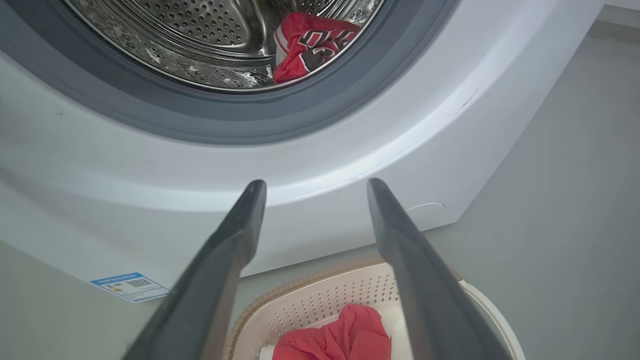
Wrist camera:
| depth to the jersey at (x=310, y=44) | 30.4 centimeters |
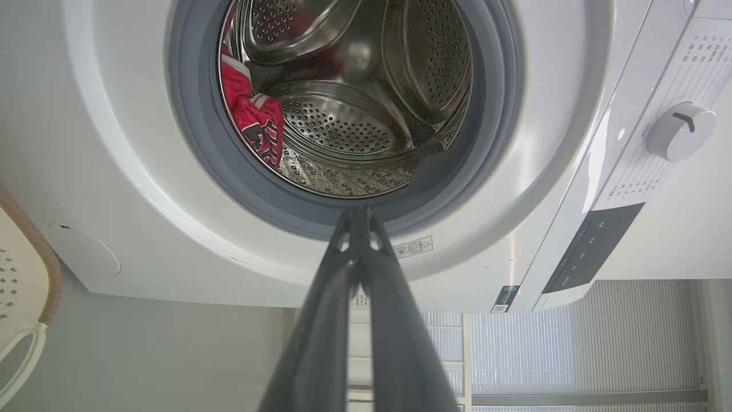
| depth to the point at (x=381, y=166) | 73.2 centimeters |
